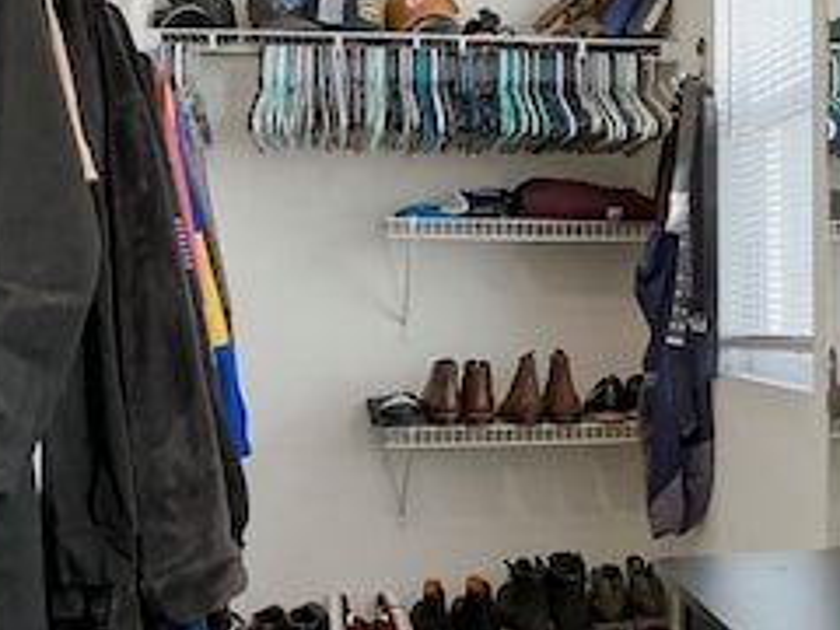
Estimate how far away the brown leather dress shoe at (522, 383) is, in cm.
301.4
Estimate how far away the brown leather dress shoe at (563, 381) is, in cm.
305.1
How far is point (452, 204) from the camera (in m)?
3.053
